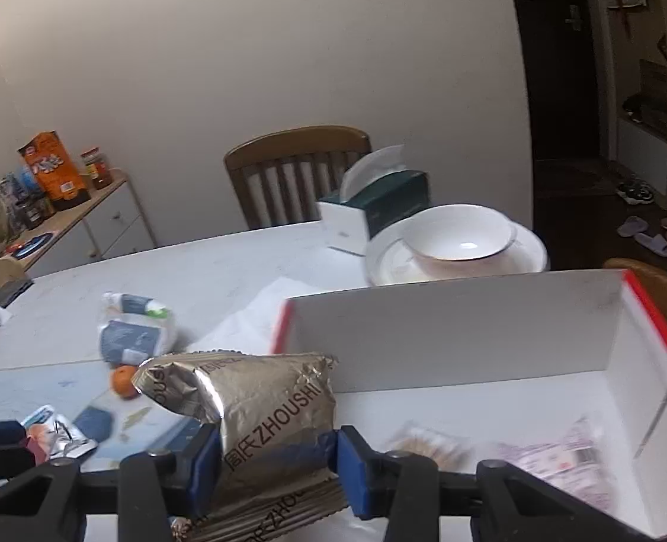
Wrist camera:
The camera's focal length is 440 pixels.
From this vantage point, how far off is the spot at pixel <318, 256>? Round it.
It's about 62 centimetres away.

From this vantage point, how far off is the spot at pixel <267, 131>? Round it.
It's about 128 centimetres away.

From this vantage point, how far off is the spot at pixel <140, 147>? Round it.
It's about 131 centimetres away.

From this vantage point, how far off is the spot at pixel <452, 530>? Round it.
It's about 25 centimetres away.

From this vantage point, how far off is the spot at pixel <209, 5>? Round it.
It's about 108 centimetres away.

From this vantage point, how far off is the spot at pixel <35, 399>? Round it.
It's about 46 centimetres away.

